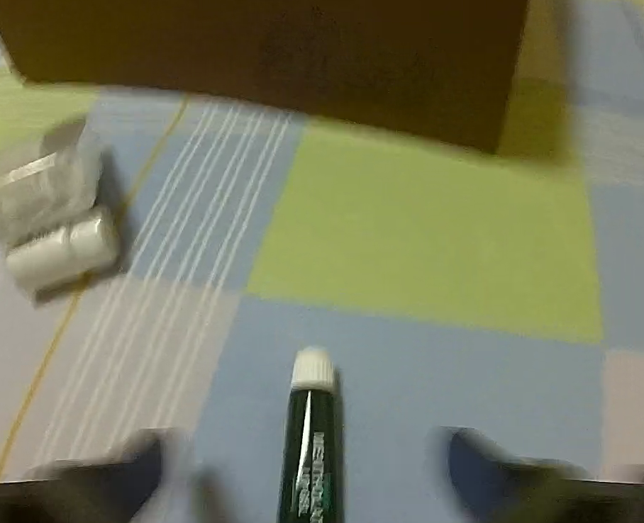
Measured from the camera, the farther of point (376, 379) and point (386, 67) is point (386, 67).
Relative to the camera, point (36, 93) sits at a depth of 32.2 cm.
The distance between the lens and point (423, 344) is 19.6 cm.
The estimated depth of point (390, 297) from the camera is 20.9 cm.
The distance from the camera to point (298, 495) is 14.5 cm.
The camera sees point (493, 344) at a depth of 19.4 cm.
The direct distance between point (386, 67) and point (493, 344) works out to 12.9 cm.
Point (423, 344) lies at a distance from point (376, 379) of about 2.3 cm.
